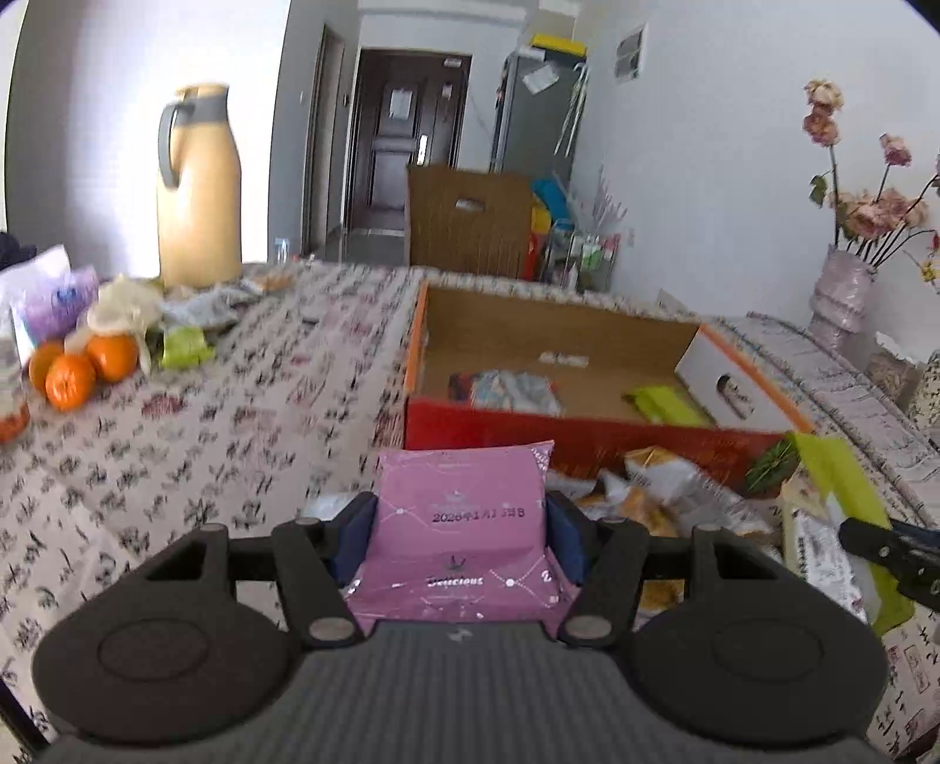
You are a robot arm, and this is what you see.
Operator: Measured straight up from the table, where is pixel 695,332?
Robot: It's 5.8 cm up.
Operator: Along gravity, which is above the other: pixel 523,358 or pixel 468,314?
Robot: It's pixel 468,314.
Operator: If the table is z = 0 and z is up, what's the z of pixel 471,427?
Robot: It's 5.6 cm up.
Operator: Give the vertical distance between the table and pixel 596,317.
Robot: Its height is 5.6 cm.
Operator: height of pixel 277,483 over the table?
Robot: Its height is 0.0 cm.
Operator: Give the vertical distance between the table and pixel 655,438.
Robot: It's 5.8 cm up.
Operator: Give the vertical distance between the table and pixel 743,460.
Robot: Its height is 4.2 cm.
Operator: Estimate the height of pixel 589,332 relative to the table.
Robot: Its height is 3.7 cm.
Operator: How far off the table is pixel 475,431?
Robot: Its height is 5.3 cm.
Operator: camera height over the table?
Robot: The camera is at 19.8 cm.
